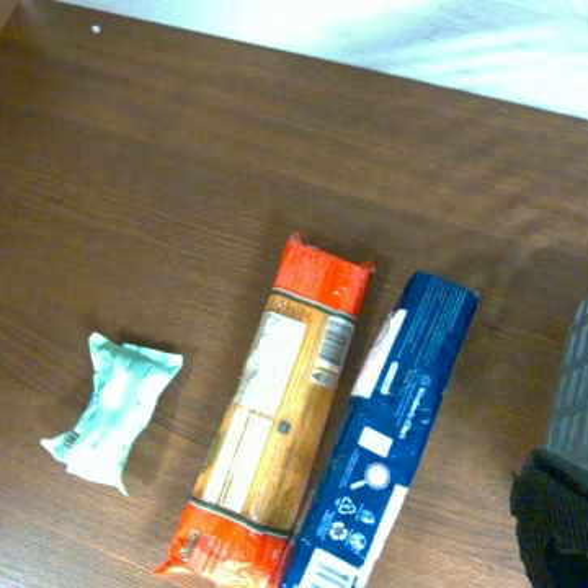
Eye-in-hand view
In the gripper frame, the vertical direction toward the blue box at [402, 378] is down.
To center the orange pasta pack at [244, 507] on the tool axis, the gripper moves 0.5 in to the left and 10.0 in down.
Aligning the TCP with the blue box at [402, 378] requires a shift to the right.
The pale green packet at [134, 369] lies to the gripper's left.
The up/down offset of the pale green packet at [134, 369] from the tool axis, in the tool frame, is 7.2 in down.
